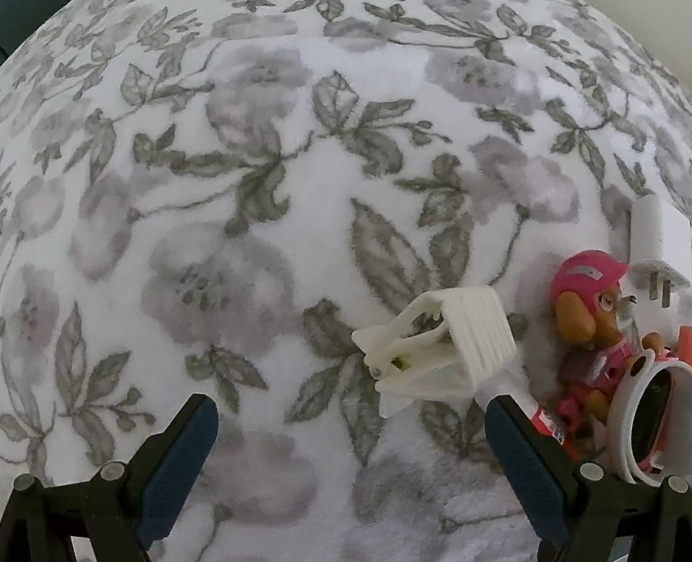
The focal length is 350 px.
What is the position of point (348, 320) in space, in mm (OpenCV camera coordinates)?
(1, 16, 141)

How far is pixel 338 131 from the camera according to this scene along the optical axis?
16.6 centimetres

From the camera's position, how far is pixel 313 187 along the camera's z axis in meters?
0.157

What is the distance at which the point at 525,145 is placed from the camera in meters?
0.166

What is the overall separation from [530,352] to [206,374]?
14.0 centimetres

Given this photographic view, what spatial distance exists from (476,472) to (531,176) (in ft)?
0.480

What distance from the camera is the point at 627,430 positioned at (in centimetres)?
9.0

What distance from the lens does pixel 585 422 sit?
0.117 metres

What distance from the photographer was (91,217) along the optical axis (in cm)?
15.6

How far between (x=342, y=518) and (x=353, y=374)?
0.062 metres

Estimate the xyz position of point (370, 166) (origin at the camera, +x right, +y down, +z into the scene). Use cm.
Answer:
(1.1, -5.4, 16.0)

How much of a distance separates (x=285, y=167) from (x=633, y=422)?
0.633 ft

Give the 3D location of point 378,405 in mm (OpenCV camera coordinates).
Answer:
(13, 49, 132)

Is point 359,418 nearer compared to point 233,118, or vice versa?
point 359,418

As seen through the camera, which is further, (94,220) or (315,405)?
(94,220)

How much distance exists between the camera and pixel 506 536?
0.377ft

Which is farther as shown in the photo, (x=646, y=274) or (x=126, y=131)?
(x=126, y=131)

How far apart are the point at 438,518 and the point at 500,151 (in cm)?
17.9

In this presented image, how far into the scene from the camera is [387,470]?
0.411 ft

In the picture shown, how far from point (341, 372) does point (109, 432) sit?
0.116m

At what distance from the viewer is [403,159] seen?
161mm
